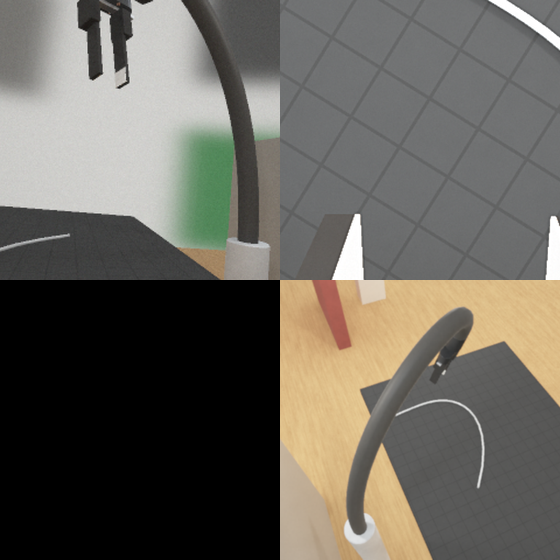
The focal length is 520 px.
> Estimate the distance from the camera to point x=447, y=165. (Unit: m) Just the number.
0.37
> Estimate the distance from the camera to point x=447, y=198. (Unit: m) Just the number.
0.37
> Estimate the distance from the camera to point x=498, y=187. (Unit: m) Just the number.
0.36
> Estimate the distance from the camera to point x=482, y=225. (Unit: m) Just the number.
0.37
> Estimate the distance from the camera to point x=473, y=191. (Unit: m) Just the number.
0.37
> Estimate the distance from the camera to point x=520, y=118. (Unit: m) Just the number.
0.36
> Along the viewing direction, how far away is point x=371, y=13? (Unit: m) Just the number.
0.36
